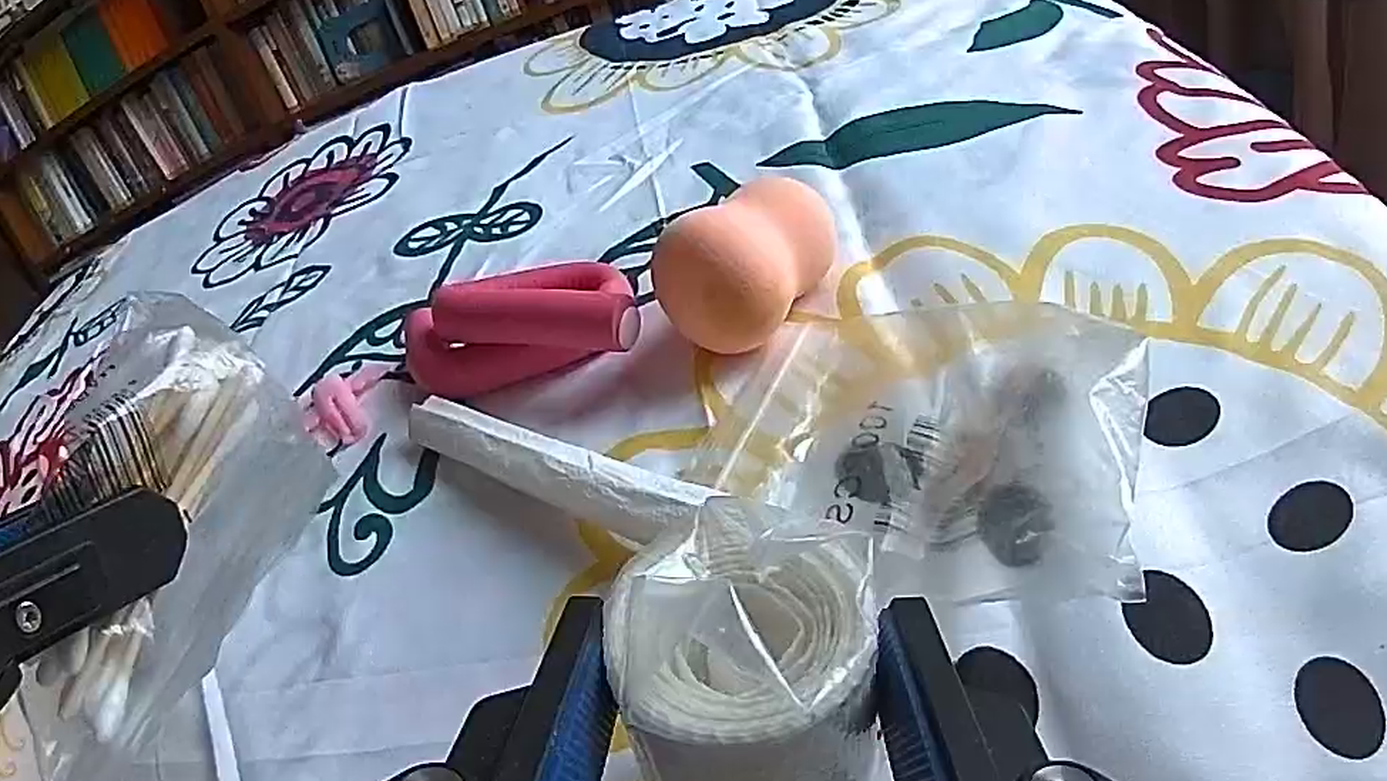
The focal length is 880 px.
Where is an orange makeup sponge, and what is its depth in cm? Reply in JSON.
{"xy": [735, 267], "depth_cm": 21.4}
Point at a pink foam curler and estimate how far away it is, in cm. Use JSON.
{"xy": [561, 305], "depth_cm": 22.6}
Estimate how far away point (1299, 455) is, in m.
0.158
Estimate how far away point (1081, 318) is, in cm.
20.5
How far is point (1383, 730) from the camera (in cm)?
11.2
